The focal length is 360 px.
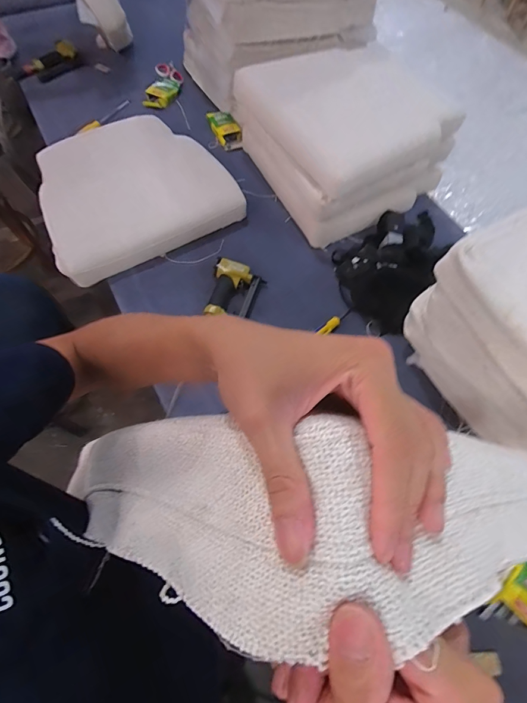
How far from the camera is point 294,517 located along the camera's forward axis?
0.15 meters

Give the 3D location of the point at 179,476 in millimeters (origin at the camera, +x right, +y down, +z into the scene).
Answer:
(-52, 77, 223)

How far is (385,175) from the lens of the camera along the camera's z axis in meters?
0.93

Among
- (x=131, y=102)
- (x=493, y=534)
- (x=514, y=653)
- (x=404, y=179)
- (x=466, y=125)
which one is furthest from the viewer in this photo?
(x=466, y=125)

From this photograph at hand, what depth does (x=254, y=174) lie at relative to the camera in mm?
1223

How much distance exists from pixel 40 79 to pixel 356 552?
1.89m

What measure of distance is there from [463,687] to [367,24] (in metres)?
1.68

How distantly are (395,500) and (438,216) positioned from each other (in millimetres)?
1212

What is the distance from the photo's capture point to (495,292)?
57.8cm

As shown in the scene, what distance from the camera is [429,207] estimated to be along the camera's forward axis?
1.14 m

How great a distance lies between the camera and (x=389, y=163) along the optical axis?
894 millimetres

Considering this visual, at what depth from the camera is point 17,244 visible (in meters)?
2.14

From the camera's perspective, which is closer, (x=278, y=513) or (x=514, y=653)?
(x=278, y=513)

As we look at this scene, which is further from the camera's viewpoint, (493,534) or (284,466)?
(493,534)

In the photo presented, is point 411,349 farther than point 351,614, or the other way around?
point 411,349

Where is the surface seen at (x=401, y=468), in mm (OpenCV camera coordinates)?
(57, 49, 149)

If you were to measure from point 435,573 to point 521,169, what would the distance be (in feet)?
6.39

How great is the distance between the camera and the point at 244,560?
16.7 centimetres

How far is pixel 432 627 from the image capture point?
14.6cm

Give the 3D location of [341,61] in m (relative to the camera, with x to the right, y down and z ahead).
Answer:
(0.218, -0.807, 1.004)

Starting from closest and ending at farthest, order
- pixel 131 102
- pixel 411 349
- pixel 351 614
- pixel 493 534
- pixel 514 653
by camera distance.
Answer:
pixel 351 614
pixel 493 534
pixel 514 653
pixel 411 349
pixel 131 102

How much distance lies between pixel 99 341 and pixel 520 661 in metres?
0.88
